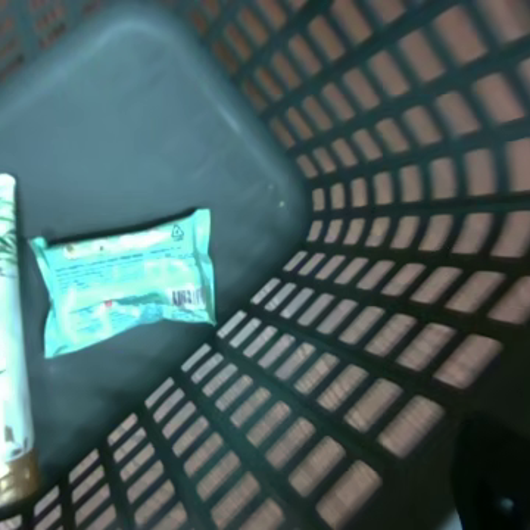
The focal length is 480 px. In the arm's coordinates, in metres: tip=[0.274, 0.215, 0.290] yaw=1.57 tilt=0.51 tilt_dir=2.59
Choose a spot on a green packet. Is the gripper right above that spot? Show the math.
Green packet: pixel (127, 280)
Where the gripper would land: (93, 304)
Offset right in the image ≈ 0.023 m
Offset up in the image ≈ 0.017 m
Image right, in the arm's axes = (cos(yaw), sin(yaw)) = (cos(1.57), sin(1.57)) = (0.001, 1.000)
Image up, in the arm's axes = (-sin(yaw), cos(yaw)) = (-1.000, 0.001)
Move = offset right * image right + offset up * image up = 0.023 * (0.001, 1.000) + 0.017 * (-1.000, 0.001) = (-0.017, 0.023) m
Target = tip + move = (0.274, 0.215) + (-0.017, 0.023) = (0.257, 0.238) m
Length of the move = sqrt((-0.017)^2 + 0.023^2) = 0.029 m
Lined up (within 0.02 m)? 0.029 >= 0.02, so no
